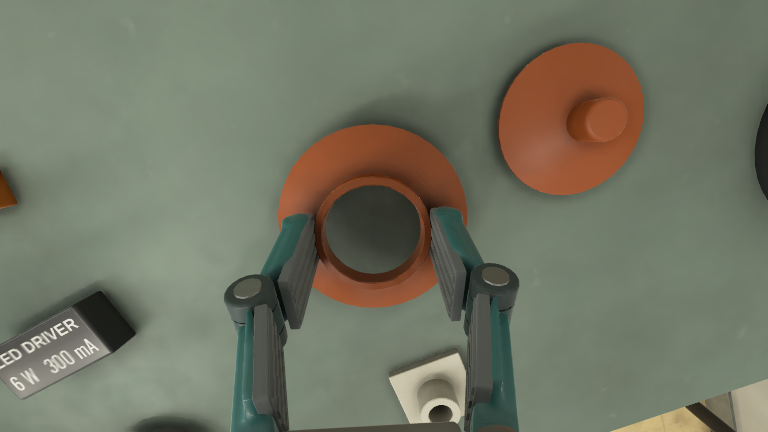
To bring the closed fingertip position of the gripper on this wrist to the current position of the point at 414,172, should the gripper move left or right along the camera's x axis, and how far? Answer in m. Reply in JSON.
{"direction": "right", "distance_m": 0.019}

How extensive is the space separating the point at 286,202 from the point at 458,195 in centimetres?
8.6

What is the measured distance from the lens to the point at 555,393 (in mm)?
225

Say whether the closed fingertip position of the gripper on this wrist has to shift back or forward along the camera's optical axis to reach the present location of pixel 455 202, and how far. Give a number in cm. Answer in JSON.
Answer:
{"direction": "forward", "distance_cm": 2.2}

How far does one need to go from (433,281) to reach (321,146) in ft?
0.30

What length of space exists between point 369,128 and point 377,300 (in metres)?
0.09

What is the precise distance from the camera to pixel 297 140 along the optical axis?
0.588ft

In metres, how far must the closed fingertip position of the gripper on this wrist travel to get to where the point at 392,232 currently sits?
0.06

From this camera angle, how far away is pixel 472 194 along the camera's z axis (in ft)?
0.62

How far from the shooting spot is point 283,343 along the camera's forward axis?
4.28 inches

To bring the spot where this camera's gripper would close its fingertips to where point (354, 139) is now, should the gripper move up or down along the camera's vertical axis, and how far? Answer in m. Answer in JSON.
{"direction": "up", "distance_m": 0.051}

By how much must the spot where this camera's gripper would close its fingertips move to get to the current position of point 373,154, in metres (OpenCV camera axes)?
(0.000, -0.043, 0.010)

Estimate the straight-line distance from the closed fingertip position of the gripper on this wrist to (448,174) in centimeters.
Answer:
5.4

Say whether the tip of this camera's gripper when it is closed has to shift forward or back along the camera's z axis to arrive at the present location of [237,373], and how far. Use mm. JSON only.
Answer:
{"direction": "back", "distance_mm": 53}

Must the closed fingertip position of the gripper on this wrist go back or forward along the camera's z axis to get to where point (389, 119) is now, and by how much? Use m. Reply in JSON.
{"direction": "forward", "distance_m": 0.042}

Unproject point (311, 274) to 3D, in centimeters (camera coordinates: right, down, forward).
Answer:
(-3.1, 2.5, 13.3)

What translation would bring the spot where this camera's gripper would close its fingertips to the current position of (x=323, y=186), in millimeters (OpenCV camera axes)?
(-24, -28, 10)

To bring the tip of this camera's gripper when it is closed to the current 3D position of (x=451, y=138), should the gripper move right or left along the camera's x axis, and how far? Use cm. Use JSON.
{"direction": "right", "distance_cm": 4.3}

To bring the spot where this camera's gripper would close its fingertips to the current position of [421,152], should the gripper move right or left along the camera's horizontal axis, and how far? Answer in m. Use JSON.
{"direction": "right", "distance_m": 0.023}

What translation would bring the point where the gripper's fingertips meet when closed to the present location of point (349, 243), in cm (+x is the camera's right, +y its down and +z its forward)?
(-1.7, 0.3, 5.9)
